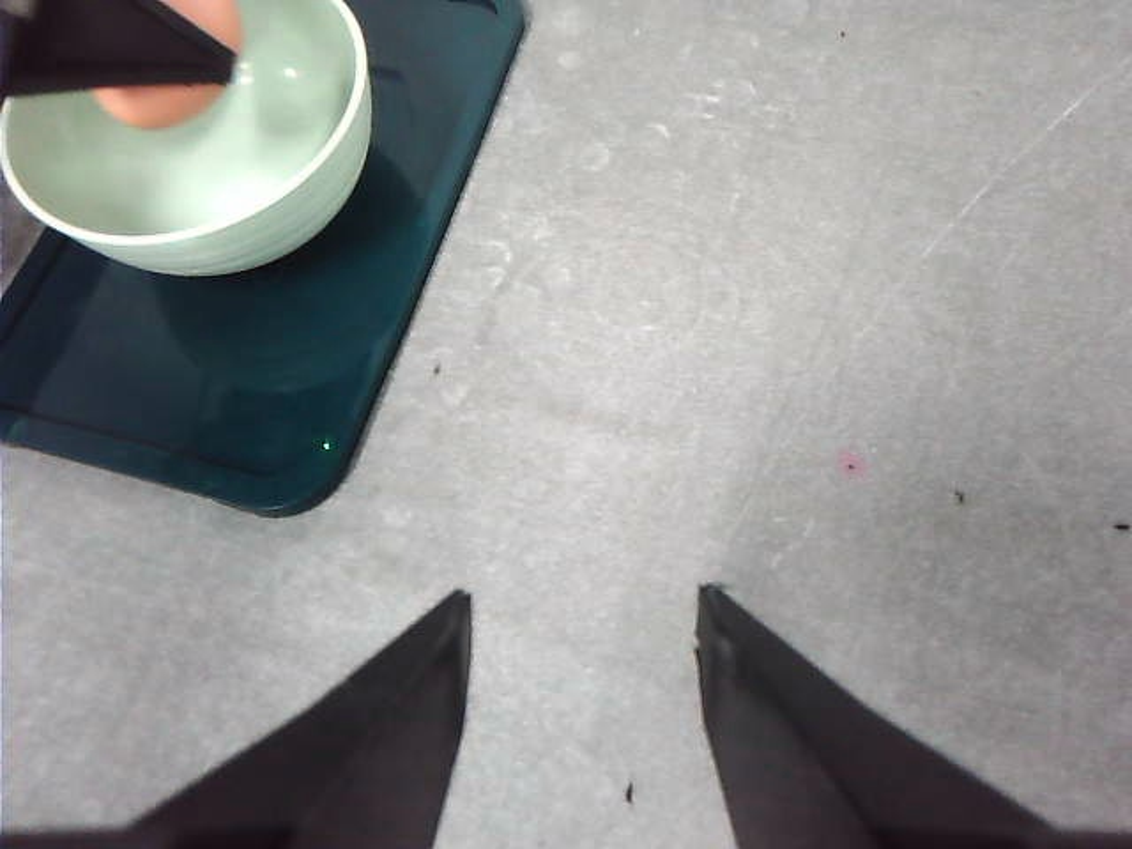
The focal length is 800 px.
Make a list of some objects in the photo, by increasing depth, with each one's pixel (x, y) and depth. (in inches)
dark green tray: [257, 391], 12.1 in
light green bowl: [257, 175], 13.5 in

